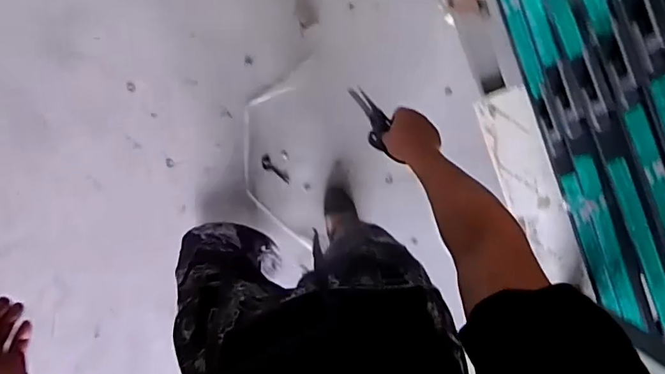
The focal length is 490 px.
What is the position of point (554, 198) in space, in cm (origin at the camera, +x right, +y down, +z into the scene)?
(58.3, 3.1, 128.2)

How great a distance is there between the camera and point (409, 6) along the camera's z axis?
1.507 metres

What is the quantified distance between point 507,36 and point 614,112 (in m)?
0.323

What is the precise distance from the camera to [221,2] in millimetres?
1493

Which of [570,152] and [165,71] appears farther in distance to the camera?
[165,71]

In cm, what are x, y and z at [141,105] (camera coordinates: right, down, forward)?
(-57.9, -24.7, 148.1)

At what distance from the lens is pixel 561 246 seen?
130.9cm

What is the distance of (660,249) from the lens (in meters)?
1.117

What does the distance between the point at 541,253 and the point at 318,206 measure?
64.5cm

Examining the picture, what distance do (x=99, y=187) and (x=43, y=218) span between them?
198 millimetres

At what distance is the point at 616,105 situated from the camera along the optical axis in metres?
1.046

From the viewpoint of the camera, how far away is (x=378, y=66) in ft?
5.061

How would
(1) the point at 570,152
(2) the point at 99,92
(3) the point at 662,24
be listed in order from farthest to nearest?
(2) the point at 99,92
(1) the point at 570,152
(3) the point at 662,24

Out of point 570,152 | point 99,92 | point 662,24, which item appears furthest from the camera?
point 99,92

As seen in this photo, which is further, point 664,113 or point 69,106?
point 69,106

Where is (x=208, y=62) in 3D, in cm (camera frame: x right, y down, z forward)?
(-38.7, -38.9, 152.5)

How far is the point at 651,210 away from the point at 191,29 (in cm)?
132.6

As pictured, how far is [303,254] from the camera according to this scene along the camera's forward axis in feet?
4.776

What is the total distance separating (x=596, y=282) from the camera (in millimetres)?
1262

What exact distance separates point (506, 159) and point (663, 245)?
399 millimetres

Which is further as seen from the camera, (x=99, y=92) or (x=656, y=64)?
(x=99, y=92)

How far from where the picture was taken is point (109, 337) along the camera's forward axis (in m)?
1.520

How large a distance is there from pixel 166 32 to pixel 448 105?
89.8 centimetres
